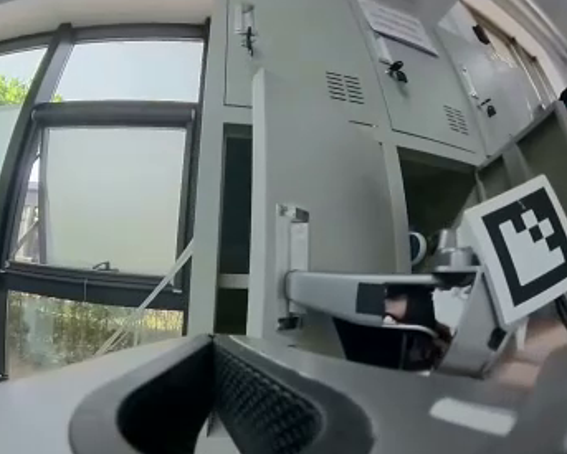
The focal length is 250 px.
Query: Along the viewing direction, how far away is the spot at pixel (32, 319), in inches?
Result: 29.6
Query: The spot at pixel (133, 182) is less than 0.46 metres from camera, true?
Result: No.
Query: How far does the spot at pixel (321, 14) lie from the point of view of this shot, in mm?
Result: 447
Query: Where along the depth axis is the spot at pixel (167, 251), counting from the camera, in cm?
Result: 103.8
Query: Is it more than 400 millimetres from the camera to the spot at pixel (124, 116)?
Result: Yes.
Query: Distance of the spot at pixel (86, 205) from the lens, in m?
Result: 0.942
